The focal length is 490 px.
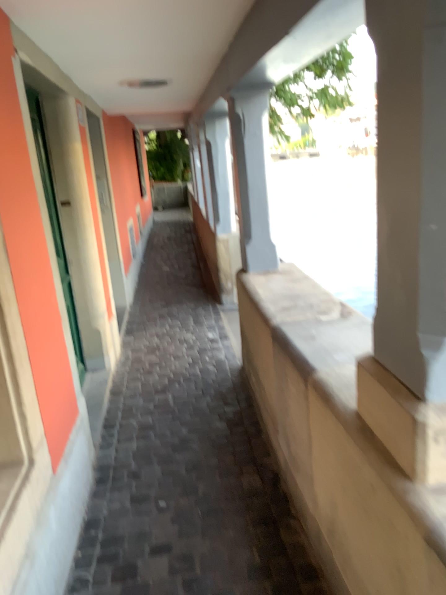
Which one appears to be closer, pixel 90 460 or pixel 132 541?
pixel 132 541

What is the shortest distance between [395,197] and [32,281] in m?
1.36

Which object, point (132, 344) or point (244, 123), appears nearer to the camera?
point (244, 123)

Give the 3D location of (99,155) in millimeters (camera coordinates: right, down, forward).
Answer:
(-1006, -1135, 3986)

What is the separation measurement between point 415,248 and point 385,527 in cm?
67

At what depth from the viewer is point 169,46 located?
8.41 feet

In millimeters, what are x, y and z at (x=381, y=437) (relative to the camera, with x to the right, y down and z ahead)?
(398, 357, 1244)

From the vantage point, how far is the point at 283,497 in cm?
221

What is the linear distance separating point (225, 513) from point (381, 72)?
1.79m

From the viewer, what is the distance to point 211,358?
3.85 m

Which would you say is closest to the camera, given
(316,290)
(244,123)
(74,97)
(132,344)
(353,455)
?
(353,455)

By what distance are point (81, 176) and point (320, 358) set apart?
2.46m

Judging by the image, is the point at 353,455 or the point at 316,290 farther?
the point at 316,290

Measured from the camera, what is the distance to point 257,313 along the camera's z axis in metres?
2.51

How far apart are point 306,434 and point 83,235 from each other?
236cm

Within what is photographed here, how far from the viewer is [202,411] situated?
3.02 meters

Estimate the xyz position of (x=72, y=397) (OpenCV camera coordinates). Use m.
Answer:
(-0.70, 0.47, 2.25)

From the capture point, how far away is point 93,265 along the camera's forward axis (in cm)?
358

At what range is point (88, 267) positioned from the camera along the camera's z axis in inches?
140

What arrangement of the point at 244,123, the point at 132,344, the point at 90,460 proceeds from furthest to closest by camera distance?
the point at 132,344 → the point at 244,123 → the point at 90,460

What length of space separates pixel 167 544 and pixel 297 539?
20.5 inches

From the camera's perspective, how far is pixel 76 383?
7.97ft

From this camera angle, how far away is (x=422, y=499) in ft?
3.44
